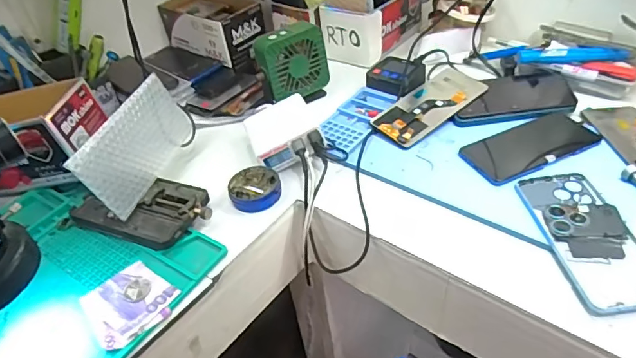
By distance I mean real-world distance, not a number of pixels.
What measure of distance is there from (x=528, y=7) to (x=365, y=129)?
36.4 centimetres

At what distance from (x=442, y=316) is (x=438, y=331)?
0.029 meters

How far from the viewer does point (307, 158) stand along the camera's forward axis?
547 mm

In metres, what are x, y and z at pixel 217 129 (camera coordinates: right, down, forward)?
(-0.150, -0.073, 0.676)

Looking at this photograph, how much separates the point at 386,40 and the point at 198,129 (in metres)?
0.356

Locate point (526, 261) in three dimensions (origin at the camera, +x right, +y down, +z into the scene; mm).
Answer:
(202, 79, 439)

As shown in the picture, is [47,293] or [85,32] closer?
[47,293]

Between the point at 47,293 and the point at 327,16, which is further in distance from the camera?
the point at 327,16

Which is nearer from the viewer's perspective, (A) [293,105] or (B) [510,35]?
(A) [293,105]

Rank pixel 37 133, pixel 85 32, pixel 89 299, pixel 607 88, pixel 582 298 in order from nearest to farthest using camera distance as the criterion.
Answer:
pixel 582 298, pixel 89 299, pixel 37 133, pixel 607 88, pixel 85 32

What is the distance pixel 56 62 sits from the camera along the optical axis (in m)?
0.710

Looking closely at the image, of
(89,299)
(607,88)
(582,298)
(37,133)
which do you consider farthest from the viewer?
(607,88)

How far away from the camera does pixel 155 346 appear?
1.389 ft

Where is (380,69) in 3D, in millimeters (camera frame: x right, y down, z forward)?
(93, -164, 681)

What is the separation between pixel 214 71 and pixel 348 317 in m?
0.471

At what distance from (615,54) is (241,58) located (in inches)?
22.80

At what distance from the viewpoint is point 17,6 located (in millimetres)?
656

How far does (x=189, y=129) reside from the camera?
2.027 feet

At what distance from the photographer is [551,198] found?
0.485m

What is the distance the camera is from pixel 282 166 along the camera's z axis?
0.569 metres

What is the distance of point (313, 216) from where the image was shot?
1.757ft

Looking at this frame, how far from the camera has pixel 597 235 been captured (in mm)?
440

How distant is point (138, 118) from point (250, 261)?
0.718 feet
